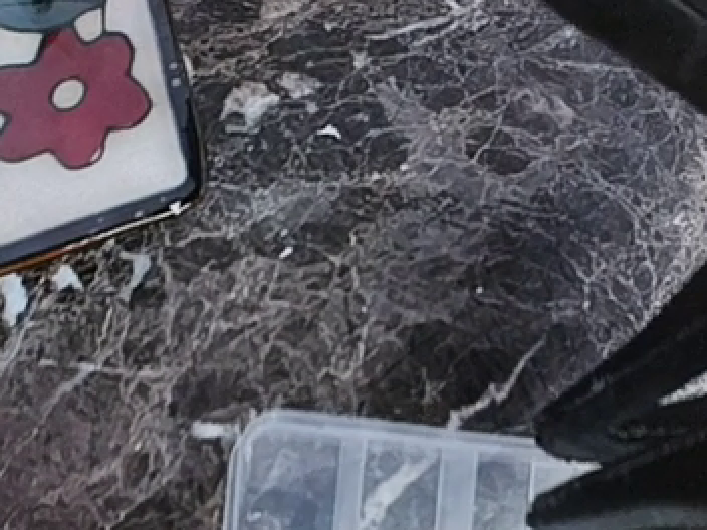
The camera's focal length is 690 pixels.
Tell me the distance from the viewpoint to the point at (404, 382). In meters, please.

Roughly 0.164 m.

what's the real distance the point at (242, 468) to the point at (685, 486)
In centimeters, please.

9.5 cm or so.

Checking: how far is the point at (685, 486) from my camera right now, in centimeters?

Maybe 9.0 cm.

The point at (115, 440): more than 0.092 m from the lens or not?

yes

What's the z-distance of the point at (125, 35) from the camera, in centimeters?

Roughly 15.4 cm from the viewpoint.

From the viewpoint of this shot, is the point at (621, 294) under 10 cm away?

no

